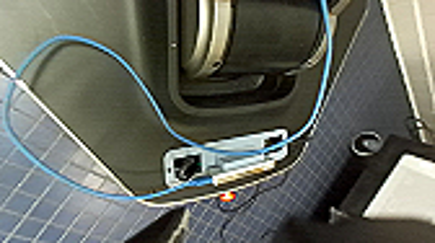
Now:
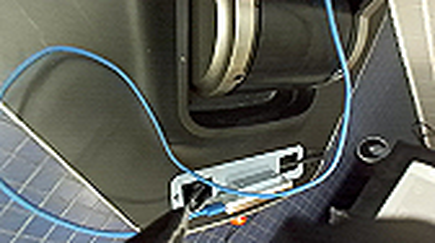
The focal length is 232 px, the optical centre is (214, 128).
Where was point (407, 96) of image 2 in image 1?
[402, 92]
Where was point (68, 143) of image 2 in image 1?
[75, 116]
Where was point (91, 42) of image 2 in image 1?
[95, 31]
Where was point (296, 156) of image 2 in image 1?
[280, 138]
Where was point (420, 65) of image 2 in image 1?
[414, 63]
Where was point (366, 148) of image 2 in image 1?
[360, 143]
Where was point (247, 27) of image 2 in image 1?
[224, 18]
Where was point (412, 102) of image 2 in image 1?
[407, 97]
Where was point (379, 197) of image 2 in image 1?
[371, 188]
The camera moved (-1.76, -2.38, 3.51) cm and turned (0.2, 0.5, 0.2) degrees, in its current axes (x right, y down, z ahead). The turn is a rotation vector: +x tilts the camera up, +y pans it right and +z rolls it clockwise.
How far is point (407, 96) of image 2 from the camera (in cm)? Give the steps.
Match in image 1: (402, 92)
Lens distortion: small
Without the rotation = (402, 92) rotated by (-0.2, -0.5, -0.2) degrees = (398, 92)
Disparity in x = 398 - 407 = -9 px, too small to triangulate
Depth ≈ 122.1 cm
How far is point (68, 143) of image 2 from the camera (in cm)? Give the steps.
Match in image 1: (75, 116)
Lens distortion: small
Without the rotation = (75, 116) rotated by (-0.2, -0.5, -0.2) degrees = (72, 117)
Disparity in y = 117 - 143 = -26 px
Pixels from centre = 117 - 128 = -11 px
Depth = (focal length * move down - pixels from centre * move ahead) / disparity = (232 * (-2.38) - (-11) * 3.51) / (-26) = (-552.16 - (-38.61)) / (-26) = -513.55 / (-26) = 19.8 cm
